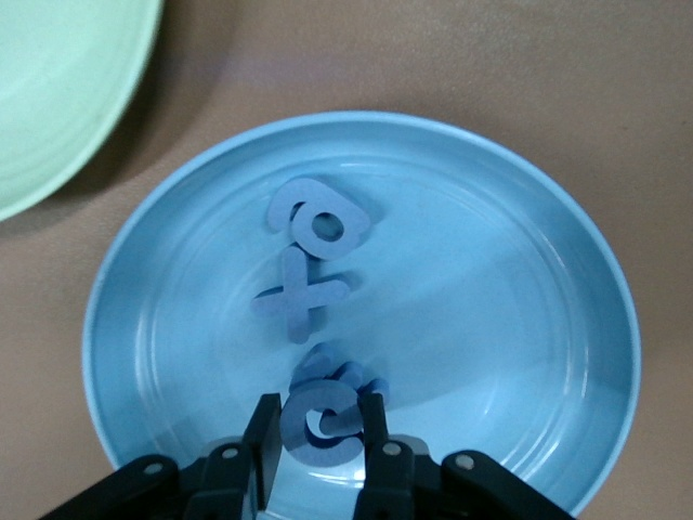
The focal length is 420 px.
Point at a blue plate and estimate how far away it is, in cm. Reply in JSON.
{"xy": [489, 303], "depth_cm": 16.1}
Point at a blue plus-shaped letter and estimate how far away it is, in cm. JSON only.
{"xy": [292, 300], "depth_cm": 16.1}
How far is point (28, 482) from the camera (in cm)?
20.4
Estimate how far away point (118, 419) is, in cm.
16.5
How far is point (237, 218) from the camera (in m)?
0.152
